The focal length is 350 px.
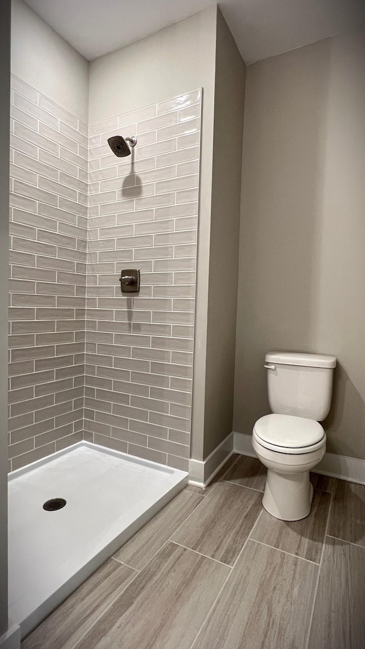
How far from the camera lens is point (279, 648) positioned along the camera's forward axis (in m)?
1.10

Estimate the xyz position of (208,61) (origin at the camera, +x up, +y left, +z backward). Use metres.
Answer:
(1.46, -0.14, -1.96)

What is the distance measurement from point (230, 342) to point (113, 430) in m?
1.01

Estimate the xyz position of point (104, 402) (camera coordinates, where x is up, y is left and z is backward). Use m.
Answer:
(-0.55, 0.55, -2.47)

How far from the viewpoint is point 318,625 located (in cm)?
119

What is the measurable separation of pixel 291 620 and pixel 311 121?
2532 millimetres

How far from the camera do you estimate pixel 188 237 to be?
6.75ft

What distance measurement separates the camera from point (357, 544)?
1.58 metres

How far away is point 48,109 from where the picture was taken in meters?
2.14

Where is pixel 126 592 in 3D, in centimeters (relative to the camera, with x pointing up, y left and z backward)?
(-99, 21, -131)

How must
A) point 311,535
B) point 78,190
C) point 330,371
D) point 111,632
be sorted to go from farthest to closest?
point 78,190
point 330,371
point 311,535
point 111,632

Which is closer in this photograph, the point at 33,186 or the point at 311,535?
the point at 311,535

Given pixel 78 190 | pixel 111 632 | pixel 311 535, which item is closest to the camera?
pixel 111 632

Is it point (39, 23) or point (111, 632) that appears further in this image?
point (39, 23)

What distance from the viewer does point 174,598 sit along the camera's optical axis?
1.29m

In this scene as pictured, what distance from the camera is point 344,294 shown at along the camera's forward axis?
2.13m

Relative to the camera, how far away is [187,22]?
6.64 ft

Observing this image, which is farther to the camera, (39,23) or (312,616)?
(39,23)

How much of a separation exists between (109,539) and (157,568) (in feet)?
0.76

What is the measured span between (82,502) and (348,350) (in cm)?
174

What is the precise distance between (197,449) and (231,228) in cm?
142

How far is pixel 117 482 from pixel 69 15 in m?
2.73

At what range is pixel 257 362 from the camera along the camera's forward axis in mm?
2453
